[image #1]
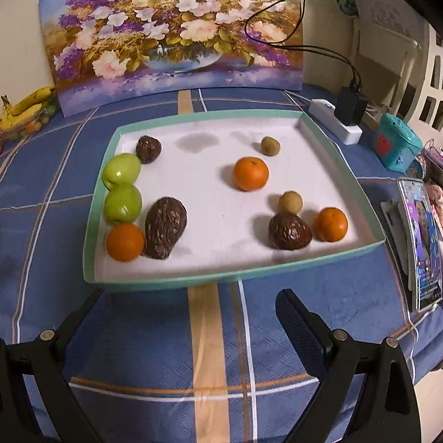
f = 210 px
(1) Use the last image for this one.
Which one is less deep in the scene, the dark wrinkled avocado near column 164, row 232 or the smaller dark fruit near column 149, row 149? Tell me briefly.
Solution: the dark wrinkled avocado
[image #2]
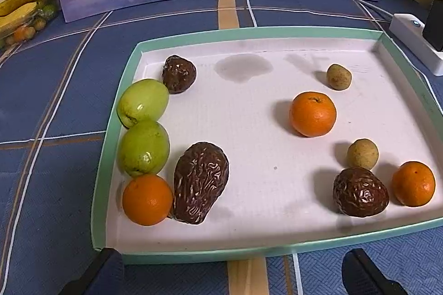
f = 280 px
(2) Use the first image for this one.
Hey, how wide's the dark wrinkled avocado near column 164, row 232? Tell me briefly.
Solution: Roughly 3.4 cm.
